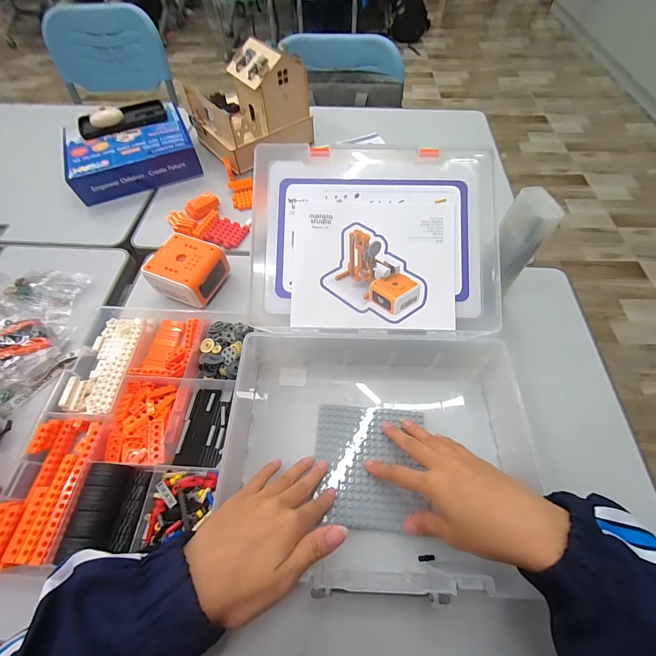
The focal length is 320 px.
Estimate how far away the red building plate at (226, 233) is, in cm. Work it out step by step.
Opposite edges: (208, 226), (242, 241)
Actual size: about 6.5 cm
Size in pixels = sqrt((242 - 208)^2 + (241 - 226)^2) = 37 px
Distance from the camera = focal length * actual size / size in pixels = 320 * 6.5 / 37 = 56.2 cm
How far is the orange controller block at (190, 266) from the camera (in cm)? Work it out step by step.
Opposite edges: (159, 248), (217, 291)
Actual size: about 10.9 cm
Size in pixels = sqrt((217 - 159)^2 + (291 - 248)^2) = 72 px
Distance from the camera = focal length * actual size / size in pixels = 320 * 10.9 / 72 = 48.4 cm
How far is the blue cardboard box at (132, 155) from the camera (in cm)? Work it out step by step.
Opposite edges: (63, 171), (190, 137)
Actual size: about 26.1 cm
Size in pixels = sqrt((190 - 63)^2 + (171 - 137)^2) = 131 px
Distance from the camera = focal length * actual size / size in pixels = 320 * 26.1 / 131 = 63.8 cm
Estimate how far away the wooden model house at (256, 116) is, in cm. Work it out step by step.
Opposite edges: (192, 125), (306, 74)
Actual size: about 24.6 cm
Size in pixels = sqrt((306 - 192)^2 + (125 - 74)^2) = 125 px
Distance from the camera = focal length * actual size / size in pixels = 320 * 24.6 / 125 = 63.0 cm
